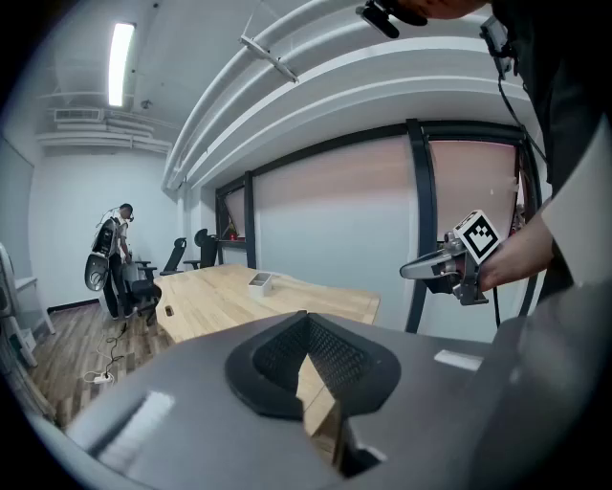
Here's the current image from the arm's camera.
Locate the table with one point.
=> <221, 297>
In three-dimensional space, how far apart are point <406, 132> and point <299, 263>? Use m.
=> 1.438 metres
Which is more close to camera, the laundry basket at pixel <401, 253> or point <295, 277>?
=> I don't see the laundry basket anywhere in the frame.
